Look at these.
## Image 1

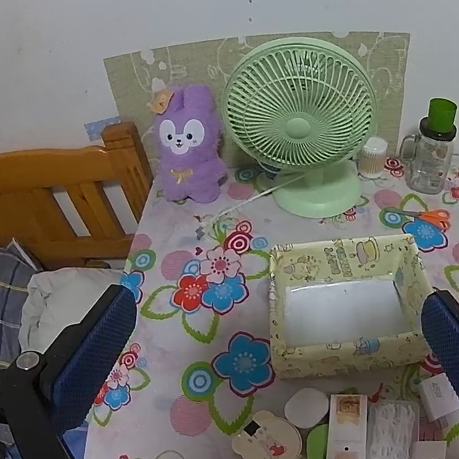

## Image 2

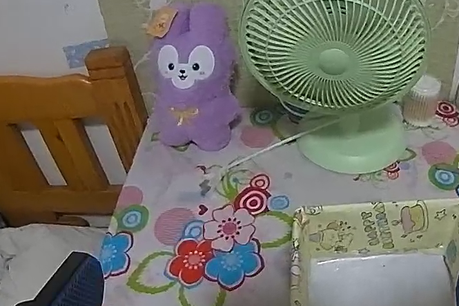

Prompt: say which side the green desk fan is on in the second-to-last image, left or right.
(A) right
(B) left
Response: A

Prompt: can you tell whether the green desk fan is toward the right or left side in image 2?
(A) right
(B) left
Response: A

